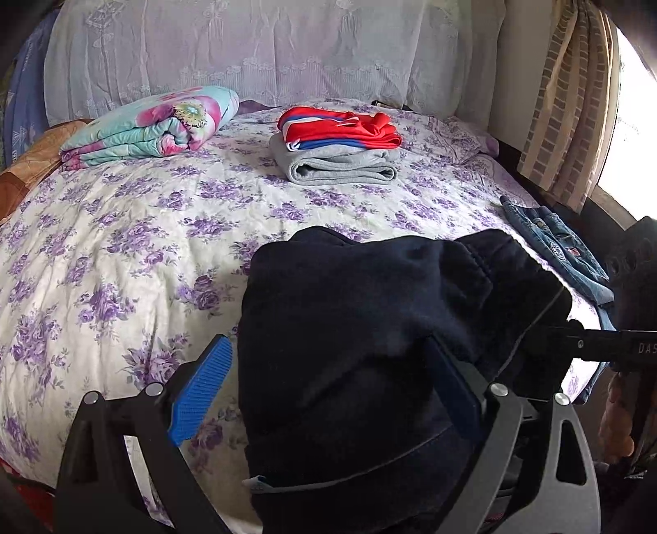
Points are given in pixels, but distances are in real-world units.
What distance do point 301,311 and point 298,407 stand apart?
0.161 feet

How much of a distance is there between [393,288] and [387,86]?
33.39 inches

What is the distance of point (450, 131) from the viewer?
75.6 centimetres

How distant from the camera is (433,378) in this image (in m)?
0.095

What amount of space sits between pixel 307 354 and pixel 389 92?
89.5cm

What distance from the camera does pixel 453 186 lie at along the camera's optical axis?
528mm

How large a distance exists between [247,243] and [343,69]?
2.460ft

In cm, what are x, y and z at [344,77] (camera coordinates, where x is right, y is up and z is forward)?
(6.1, 63.3, 65.2)

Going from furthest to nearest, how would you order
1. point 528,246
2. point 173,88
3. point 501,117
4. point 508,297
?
point 501,117
point 173,88
point 528,246
point 508,297

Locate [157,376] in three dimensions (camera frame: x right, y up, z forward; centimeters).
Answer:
(-10.7, -6.8, 12.4)

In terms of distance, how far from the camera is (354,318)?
0.384 feet

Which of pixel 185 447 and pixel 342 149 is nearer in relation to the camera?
pixel 185 447

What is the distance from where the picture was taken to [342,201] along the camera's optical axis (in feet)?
1.164

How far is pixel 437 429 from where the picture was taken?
88mm

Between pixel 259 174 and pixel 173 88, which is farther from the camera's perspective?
pixel 173 88

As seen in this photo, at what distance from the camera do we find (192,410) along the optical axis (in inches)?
2.75

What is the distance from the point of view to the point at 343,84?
66.8 centimetres

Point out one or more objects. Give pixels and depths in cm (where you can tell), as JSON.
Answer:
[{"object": "curtain", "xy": [575, 103]}, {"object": "rolled floral blanket", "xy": [156, 123], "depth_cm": 37.1}, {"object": "floral bed", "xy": [123, 247], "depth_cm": 19.4}]
